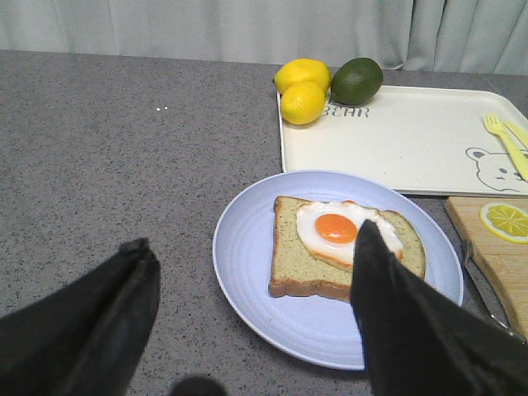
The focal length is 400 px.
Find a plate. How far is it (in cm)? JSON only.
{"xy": [314, 329], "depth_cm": 34.3}
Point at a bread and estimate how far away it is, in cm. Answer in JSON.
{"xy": [299, 274], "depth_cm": 35.5}
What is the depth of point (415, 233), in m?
0.400
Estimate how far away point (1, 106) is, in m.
0.580
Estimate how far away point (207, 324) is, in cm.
34.0
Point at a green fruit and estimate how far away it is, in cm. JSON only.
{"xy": [358, 78], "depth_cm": 60.2}
